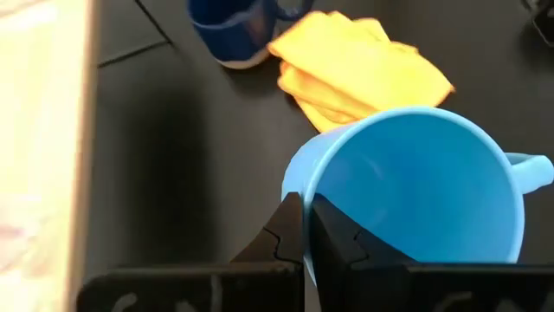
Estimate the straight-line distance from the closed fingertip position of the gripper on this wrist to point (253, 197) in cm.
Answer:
23.6

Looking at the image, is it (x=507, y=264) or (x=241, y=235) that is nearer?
(x=507, y=264)

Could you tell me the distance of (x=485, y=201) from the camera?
0.386 feet

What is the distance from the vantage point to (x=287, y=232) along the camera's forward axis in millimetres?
72

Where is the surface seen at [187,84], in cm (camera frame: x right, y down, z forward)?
(-13.8, -11.1, 41.9)

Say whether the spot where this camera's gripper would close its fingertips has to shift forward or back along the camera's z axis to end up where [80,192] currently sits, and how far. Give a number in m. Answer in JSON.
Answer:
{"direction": "forward", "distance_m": 0.119}

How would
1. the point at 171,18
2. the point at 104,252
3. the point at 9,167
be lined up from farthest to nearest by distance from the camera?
the point at 171,18 > the point at 104,252 > the point at 9,167

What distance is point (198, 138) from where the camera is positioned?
0.385 m

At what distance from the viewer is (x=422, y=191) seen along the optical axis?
0.491 ft

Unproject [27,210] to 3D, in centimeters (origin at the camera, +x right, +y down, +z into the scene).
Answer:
(-20.7, 4.2, 22.7)

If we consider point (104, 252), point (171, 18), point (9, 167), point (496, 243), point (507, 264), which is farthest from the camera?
point (171, 18)

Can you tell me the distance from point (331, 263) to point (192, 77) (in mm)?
407

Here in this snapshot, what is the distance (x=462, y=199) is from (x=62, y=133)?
30.7 centimetres

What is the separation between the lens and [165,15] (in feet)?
1.563

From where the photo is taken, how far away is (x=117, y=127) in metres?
0.426

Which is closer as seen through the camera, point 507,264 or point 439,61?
point 507,264

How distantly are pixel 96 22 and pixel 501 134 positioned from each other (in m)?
0.456

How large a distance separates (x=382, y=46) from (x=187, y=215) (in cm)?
31.1

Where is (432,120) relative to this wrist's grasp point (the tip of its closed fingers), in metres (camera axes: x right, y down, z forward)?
(0.052, -0.035, 0.003)

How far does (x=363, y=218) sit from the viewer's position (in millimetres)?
172

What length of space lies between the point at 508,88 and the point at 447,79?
0.067 m

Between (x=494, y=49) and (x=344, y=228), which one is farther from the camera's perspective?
(x=494, y=49)

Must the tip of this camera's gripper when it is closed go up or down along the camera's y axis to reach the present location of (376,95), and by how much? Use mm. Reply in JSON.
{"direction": "up", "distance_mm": 87}

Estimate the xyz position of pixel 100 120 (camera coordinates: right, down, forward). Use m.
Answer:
(-0.282, -0.060, 0.438)

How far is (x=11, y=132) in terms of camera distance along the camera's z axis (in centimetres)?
26.6

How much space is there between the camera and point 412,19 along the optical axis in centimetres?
36.5

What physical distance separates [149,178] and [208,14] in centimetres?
24.1
